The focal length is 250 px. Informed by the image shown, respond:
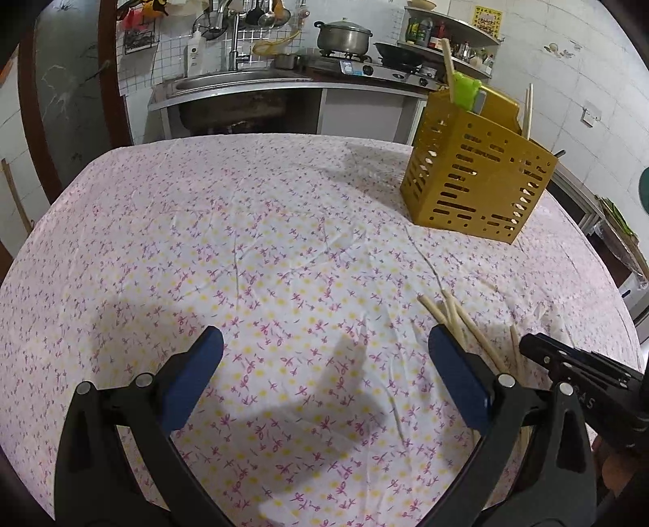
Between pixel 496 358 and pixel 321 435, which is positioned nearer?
pixel 321 435

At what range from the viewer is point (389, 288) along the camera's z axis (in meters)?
0.19

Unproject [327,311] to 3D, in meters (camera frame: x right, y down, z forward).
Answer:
(0.002, 0.036, 0.167)

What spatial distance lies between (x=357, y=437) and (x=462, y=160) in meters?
0.23

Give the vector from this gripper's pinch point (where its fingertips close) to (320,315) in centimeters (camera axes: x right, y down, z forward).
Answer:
(-0.2, 0.3, 3.4)

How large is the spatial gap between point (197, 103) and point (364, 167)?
2.357 feet

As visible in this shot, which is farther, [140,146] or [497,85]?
[497,85]

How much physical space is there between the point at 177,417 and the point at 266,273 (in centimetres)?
12.7

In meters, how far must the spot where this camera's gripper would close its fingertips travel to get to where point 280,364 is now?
0.04

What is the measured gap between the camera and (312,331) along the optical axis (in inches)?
6.13

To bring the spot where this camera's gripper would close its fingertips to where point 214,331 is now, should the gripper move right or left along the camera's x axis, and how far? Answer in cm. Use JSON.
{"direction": "left", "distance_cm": 5.0}

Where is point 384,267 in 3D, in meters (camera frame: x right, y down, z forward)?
(0.049, 0.007, 0.199)

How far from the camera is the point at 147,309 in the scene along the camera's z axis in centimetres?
14.2

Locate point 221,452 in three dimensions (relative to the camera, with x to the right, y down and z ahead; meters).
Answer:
(-0.055, 0.104, 0.097)

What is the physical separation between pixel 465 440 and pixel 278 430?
0.390ft

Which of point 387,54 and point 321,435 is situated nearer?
point 321,435

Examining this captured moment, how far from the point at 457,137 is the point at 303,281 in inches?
6.89

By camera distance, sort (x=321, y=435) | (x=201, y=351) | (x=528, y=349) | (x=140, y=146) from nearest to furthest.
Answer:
(x=201, y=351) < (x=321, y=435) < (x=528, y=349) < (x=140, y=146)

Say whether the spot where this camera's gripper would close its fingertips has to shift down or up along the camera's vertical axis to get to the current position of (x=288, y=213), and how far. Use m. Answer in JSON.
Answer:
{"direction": "up", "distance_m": 0.076}

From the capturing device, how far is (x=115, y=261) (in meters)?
0.16

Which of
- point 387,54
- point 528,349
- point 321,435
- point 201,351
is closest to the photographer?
point 201,351

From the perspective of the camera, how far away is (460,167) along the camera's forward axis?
0.20 meters

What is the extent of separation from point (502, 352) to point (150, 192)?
0.38 meters

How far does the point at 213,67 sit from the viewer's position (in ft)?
2.89

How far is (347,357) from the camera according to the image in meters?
0.15

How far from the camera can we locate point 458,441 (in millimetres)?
110

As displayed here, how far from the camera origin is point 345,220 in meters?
0.23
